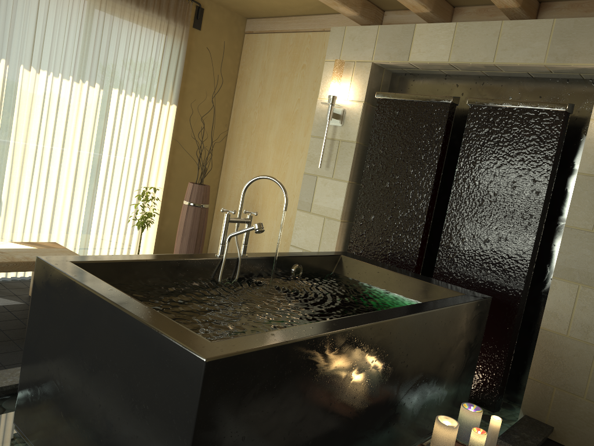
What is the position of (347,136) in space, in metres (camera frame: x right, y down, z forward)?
(0.39, -0.61, 4.01)

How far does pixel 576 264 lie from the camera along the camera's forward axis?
2941 mm

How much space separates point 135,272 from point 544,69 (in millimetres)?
2689

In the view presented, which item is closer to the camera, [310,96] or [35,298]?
[35,298]

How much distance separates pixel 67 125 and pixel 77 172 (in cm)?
38

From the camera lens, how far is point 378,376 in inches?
83.1

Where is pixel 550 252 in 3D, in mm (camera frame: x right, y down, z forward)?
(1634, 243, 3312)

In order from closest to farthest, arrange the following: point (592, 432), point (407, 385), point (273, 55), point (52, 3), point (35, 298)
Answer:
1. point (35, 298)
2. point (407, 385)
3. point (592, 432)
4. point (52, 3)
5. point (273, 55)

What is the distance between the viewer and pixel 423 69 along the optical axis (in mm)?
3803

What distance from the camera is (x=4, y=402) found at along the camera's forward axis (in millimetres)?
2303

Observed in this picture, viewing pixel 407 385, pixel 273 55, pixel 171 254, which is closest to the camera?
pixel 407 385

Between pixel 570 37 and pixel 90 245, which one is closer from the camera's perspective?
pixel 570 37

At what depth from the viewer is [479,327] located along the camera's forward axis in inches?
115

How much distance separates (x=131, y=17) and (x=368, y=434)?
3749mm

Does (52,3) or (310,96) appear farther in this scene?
(310,96)

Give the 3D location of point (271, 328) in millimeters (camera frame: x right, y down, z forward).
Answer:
(-100, 453, 2048)

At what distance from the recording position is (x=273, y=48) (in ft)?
16.5

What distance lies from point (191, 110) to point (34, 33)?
1.55 m

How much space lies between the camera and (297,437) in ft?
5.75

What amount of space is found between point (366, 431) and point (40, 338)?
1351mm

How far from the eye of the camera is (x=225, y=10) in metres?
5.06

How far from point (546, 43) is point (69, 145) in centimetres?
352

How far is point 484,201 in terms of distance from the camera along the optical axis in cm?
331
